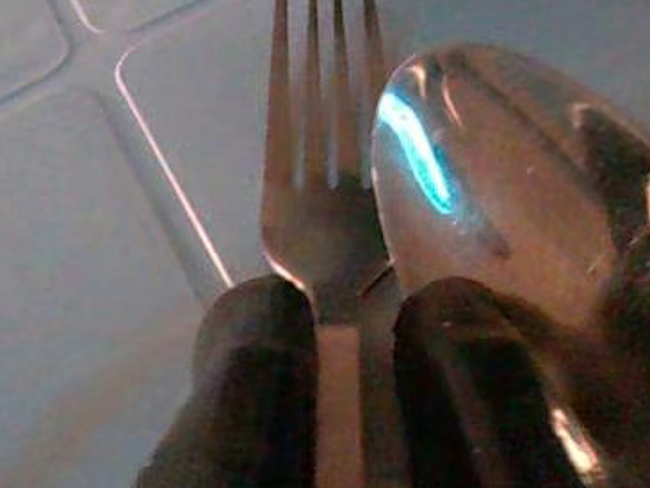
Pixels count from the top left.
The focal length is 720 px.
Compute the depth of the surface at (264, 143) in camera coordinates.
approximately 127 millimeters

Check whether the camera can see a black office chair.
nope

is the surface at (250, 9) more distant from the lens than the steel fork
yep

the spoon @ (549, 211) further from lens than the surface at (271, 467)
yep

